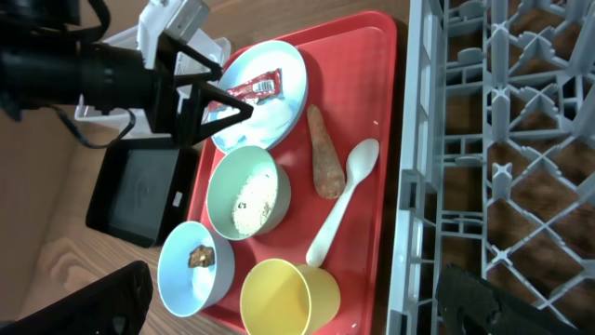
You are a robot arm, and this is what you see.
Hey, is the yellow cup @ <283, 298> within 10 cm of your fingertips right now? No
